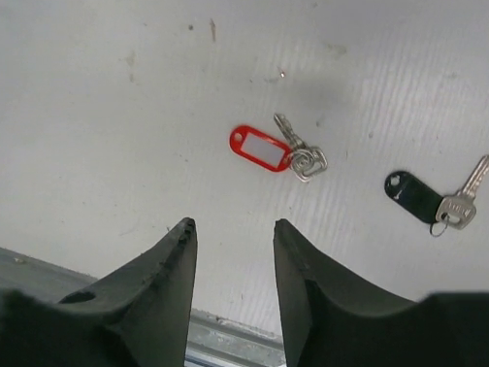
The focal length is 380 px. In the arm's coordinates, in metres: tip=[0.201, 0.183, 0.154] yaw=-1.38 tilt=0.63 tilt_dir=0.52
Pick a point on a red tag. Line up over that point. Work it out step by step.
Red tag: pixel (249, 143)
Spot straight below the gripper: (279, 155)
Offset right in the image ≈ -0.022 m
Offset up in the image ≈ 0.007 m
Image right, in the arm's axes = (cos(yaw), sin(yaw)) = (cos(-1.38), sin(-1.38)) = (0.190, -0.982)
Image up, in the arm's axes = (-sin(yaw), cos(yaw)) = (0.982, 0.190)
Move = offset right * image right + offset up * image up = -0.022 * (0.190, -0.982) + 0.007 * (0.982, 0.190) = (0.003, 0.023) m
New position = tip + move = (0.201, 0.183) + (0.003, 0.023) = (0.204, 0.206) m
Length of the move = sqrt(0.003^2 + 0.023^2) = 0.023 m
Lined up before the move (within 0.02 m)? 0.023 >= 0.02, so no
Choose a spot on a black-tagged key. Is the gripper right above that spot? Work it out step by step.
Black-tagged key: pixel (405, 188)
Spot straight below the gripper: (279, 155)
Offset right in the image ≈ 0.089 m
Offset up in the image ≈ -0.018 m
Image right, in the arm's axes = (cos(yaw), sin(yaw)) = (cos(-1.38), sin(-1.38)) = (0.190, -0.982)
Image up, in the arm's axes = (-sin(yaw), cos(yaw)) = (0.982, 0.190)
Move = offset right * image right + offset up * image up = 0.089 * (0.190, -0.982) + (-0.018) * (0.982, 0.190) = (-0.001, -0.091) m
New position = tip + move = (0.201, 0.183) + (-0.001, -0.091) = (0.200, 0.092) m
Length of the move = sqrt((-0.001)^2 + (-0.091)^2) = 0.091 m
Lined up (within 0.02 m)? 0.091 >= 0.02, so no
